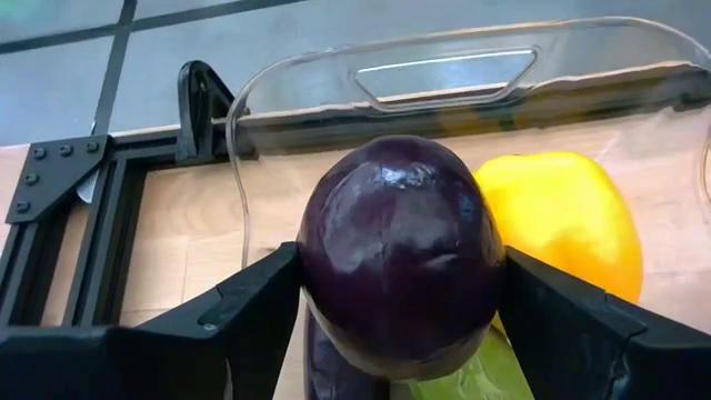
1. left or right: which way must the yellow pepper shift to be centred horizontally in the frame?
Left
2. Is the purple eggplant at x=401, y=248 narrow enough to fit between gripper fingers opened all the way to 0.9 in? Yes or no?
No
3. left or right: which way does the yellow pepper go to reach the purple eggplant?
Left
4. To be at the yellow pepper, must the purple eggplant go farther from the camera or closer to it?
Farther
